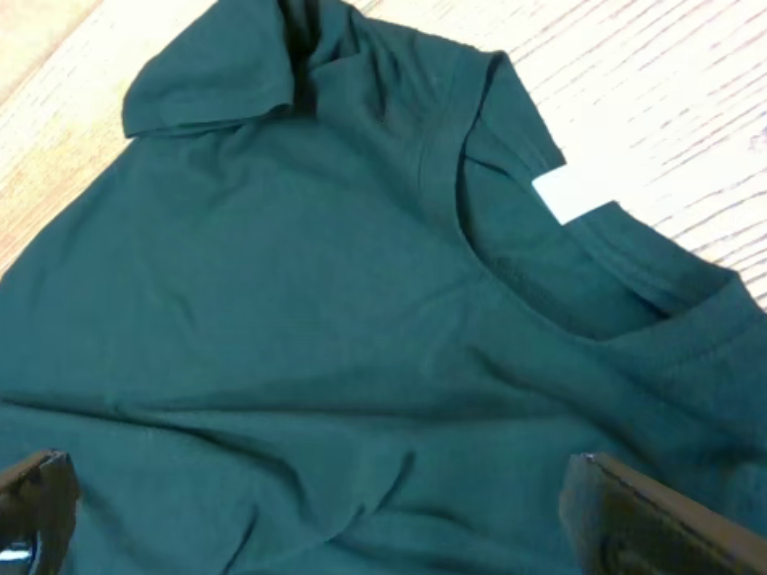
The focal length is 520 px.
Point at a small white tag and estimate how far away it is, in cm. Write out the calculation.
Location: (576, 190)
Edge pixels: (545, 203), (606, 174)
Size in the image = √((606 - 545)² + (203 - 174)²) = 68 px
Physical size ≈ 3.4 cm
Depth = focal length × physical size / size in the image = 520 × 3.4 / 68 = 26.0 cm
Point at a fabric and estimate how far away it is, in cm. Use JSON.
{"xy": [318, 345], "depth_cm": 32.9}
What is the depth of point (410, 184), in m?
0.316
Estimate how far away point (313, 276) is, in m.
0.336
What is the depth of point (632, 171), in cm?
27.4
